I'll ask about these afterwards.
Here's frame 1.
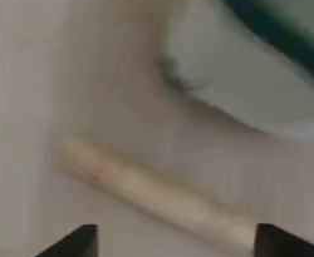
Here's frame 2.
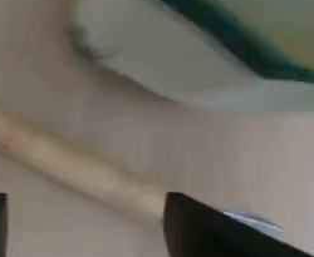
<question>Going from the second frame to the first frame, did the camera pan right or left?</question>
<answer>left</answer>
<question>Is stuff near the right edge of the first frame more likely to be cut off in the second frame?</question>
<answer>no</answer>
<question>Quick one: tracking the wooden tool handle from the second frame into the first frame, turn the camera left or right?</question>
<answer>right</answer>
